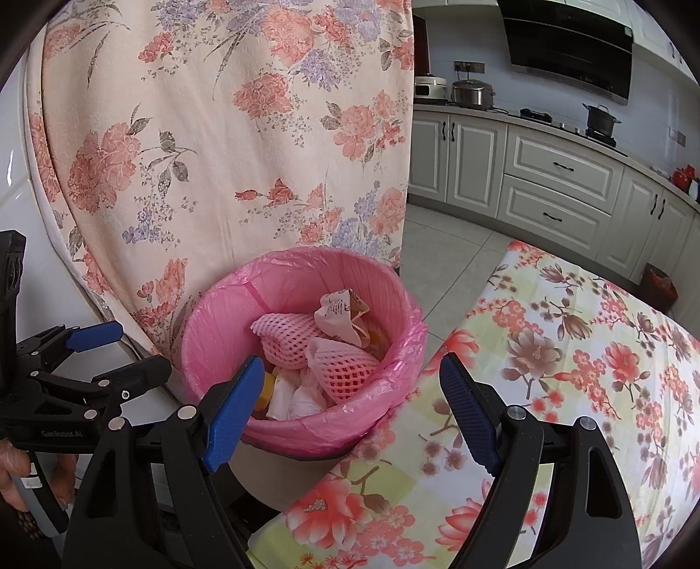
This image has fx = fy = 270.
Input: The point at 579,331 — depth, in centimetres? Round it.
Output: 27 cm
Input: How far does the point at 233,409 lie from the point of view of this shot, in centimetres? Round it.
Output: 8 cm
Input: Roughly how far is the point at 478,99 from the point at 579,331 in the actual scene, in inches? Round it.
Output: 65 in
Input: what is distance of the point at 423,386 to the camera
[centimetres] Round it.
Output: 26 cm
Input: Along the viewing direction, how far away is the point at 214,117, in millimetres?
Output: 265 mm
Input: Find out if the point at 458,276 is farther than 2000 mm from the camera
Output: nope
